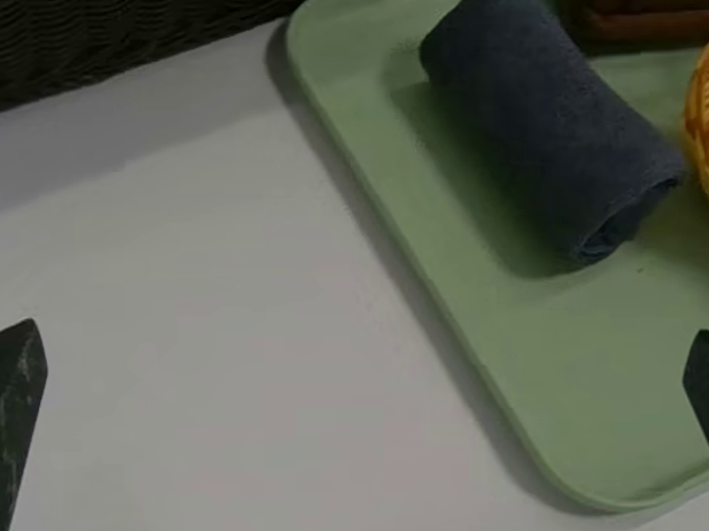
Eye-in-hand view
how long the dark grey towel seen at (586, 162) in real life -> around 12cm
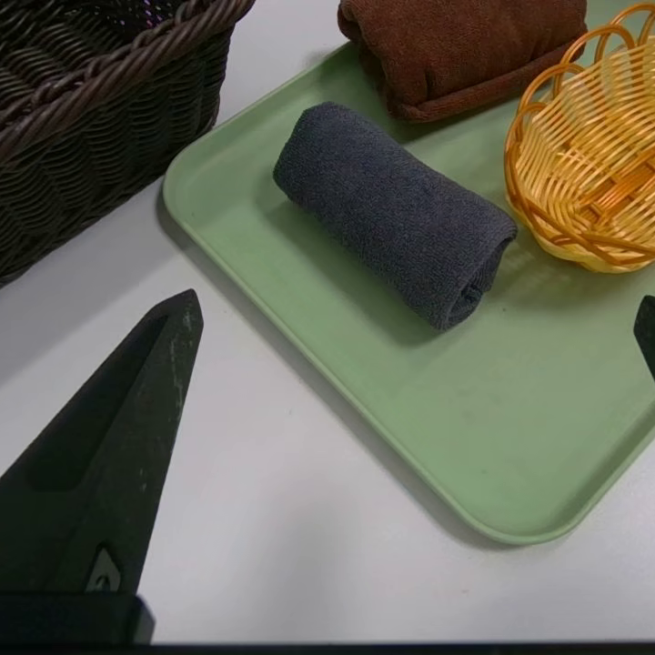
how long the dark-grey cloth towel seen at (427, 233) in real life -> around 12cm
